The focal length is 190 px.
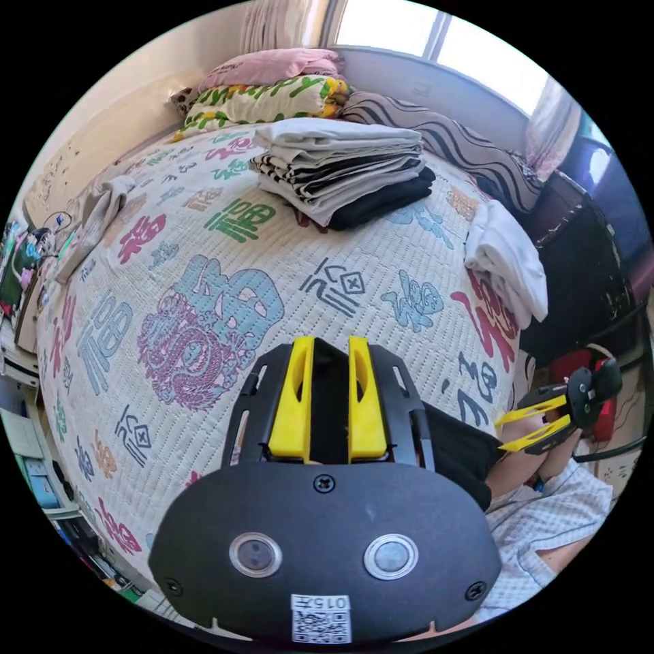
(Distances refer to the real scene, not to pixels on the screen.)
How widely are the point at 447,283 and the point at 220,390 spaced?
1.117ft

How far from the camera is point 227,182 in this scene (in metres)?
0.283

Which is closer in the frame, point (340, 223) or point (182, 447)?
point (182, 447)

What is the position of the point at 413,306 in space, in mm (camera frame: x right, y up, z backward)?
(110, 35, -238)

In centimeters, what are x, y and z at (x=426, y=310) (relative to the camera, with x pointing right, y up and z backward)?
(13.0, 3.0, -23.9)

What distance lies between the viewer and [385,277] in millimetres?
246

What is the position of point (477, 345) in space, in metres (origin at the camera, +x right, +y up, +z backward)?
(0.221, -0.018, -0.234)

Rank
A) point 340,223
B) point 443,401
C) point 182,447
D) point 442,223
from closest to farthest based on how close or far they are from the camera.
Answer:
point 182,447 → point 443,401 → point 340,223 → point 442,223

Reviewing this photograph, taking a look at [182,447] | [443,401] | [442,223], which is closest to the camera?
[182,447]

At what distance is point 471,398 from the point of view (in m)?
0.207

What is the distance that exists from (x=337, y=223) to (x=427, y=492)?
297 millimetres

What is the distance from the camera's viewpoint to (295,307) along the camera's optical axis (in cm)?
21.5

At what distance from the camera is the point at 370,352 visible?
0.339 ft

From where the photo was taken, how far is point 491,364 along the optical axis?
8.97 inches

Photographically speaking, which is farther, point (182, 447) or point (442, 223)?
point (442, 223)

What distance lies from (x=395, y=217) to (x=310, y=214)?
15.9 cm

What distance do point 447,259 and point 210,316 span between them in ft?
1.219

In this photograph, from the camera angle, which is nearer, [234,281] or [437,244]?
[234,281]

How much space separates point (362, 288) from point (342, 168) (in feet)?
0.590

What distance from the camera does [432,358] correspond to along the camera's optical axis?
8.60 inches

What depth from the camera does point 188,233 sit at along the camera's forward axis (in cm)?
23.5

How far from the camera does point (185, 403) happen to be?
163mm

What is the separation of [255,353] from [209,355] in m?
0.054
